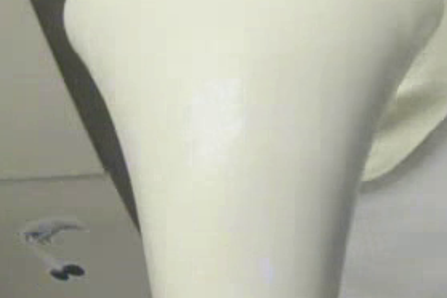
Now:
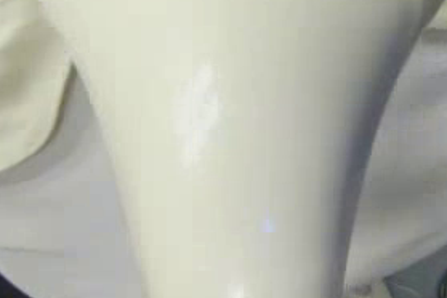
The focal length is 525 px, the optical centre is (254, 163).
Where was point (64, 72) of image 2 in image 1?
out of view
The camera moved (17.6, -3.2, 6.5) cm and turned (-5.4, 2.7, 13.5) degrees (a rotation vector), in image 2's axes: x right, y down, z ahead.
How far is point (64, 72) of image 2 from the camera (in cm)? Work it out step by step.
Match in image 1: out of view, so can't triangulate
Estimated depth ≈ 22.8 cm
